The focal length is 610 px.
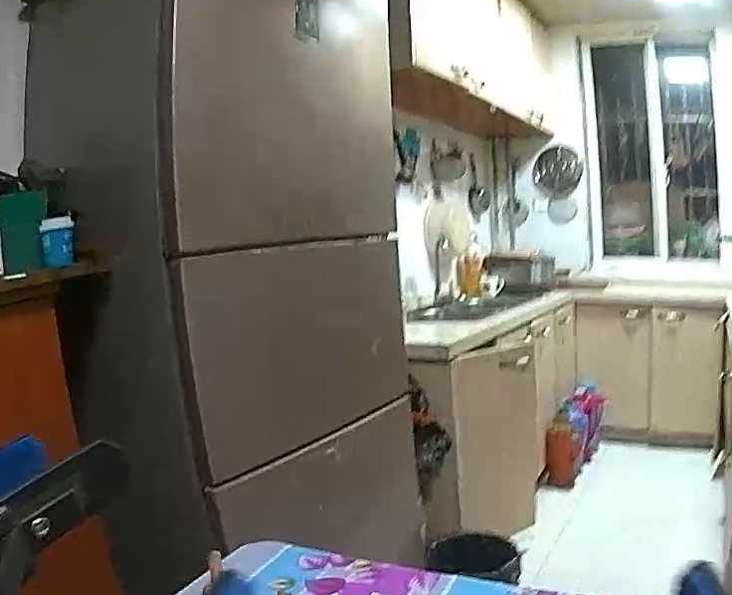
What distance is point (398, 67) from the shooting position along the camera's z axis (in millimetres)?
1915

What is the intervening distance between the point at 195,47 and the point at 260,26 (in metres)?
0.145

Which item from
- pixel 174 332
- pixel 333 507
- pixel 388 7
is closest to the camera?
pixel 174 332

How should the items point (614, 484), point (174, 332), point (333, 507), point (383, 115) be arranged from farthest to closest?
1. point (614, 484)
2. point (383, 115)
3. point (333, 507)
4. point (174, 332)

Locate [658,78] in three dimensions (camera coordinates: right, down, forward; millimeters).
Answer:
(1592, -1339, 3074)

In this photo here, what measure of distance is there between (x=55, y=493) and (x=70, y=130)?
3.602 feet

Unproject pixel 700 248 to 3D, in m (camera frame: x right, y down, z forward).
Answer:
(1.847, -0.346, 3.072)

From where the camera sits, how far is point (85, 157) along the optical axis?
102.3 centimetres

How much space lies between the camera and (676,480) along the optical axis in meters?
2.335

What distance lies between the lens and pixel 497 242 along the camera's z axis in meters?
3.405

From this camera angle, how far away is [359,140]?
119.1 cm

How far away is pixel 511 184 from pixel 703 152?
1.132 m

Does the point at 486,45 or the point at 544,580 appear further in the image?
the point at 486,45

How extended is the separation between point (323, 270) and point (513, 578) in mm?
961

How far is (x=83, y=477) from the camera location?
0.546ft

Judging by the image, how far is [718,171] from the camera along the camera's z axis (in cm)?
294.4

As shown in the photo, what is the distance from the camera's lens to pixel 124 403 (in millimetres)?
1006

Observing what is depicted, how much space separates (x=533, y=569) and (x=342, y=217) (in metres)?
1.358

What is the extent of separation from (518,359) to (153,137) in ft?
4.511

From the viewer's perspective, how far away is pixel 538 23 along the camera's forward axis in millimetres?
3067

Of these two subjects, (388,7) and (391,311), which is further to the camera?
(388,7)

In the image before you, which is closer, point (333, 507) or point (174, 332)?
point (174, 332)

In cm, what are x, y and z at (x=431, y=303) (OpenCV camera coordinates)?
(28.0, 2.7, 264.3)
